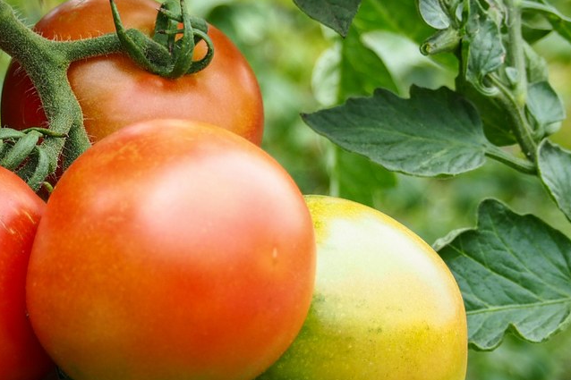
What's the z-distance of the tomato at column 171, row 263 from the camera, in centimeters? 28.9
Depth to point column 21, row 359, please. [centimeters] 31.6
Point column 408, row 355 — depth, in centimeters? 32.5
